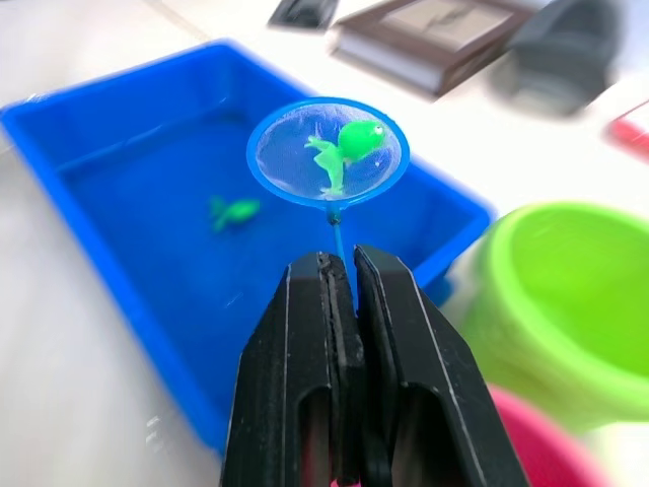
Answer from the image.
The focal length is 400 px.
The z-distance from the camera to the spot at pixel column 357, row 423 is 6.2 cm.
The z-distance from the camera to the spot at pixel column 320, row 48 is 52.6 cm.
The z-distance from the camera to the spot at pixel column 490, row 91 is 46.2 cm.
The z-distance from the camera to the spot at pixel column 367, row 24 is 49.6 cm.
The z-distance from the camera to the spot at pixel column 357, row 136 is 18.3 cm.
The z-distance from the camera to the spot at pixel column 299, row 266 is 8.0 cm.
